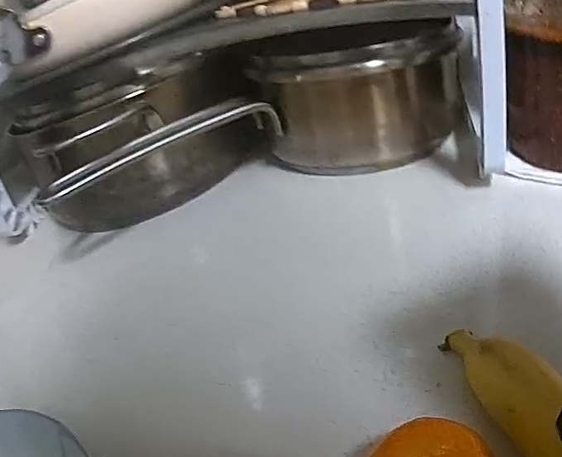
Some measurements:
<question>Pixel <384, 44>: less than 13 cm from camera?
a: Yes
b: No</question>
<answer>b</answer>
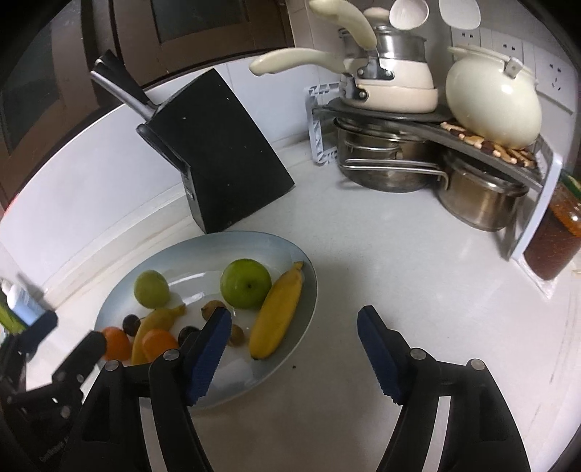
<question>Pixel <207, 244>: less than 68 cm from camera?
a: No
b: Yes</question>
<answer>b</answer>
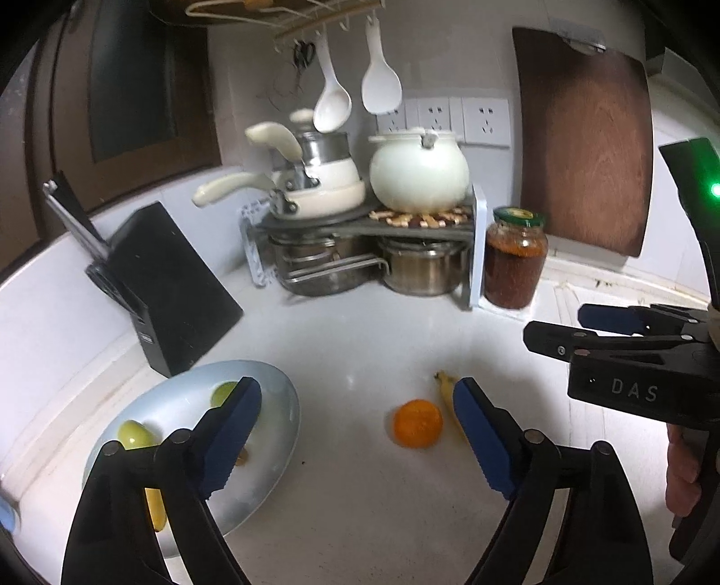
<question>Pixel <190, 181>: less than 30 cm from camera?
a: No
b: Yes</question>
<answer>a</answer>
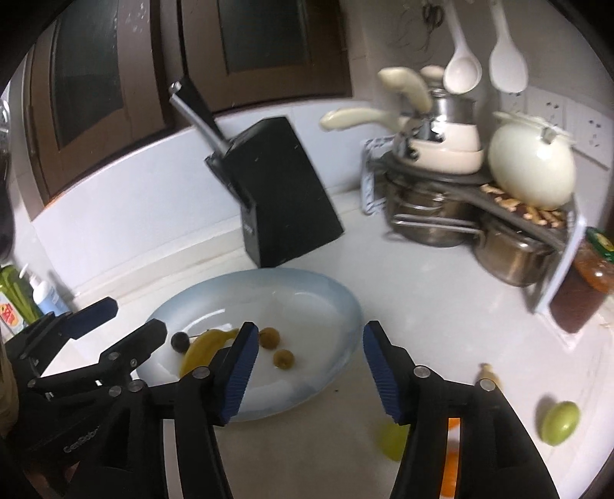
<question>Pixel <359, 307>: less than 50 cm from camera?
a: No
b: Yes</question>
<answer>b</answer>
